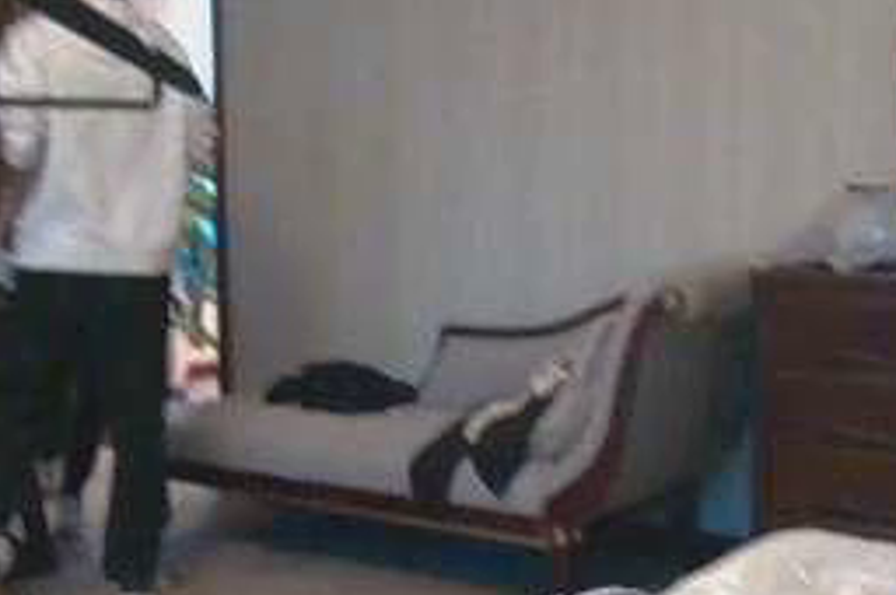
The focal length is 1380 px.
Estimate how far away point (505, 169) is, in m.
4.184
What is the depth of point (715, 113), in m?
3.798
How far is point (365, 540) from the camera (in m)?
4.120
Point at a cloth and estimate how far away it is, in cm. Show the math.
Position in the image: (103, 204)
Opposite edges: (1, 143), (201, 151)
Size in the image = √((201 − 1)² + (151 − 143)²) = 200 px
True size ≈ 48.8 cm
Depth = focal length × true size ÷ size in the image = 1380 × 48.8 ÷ 200 = 336.7 cm
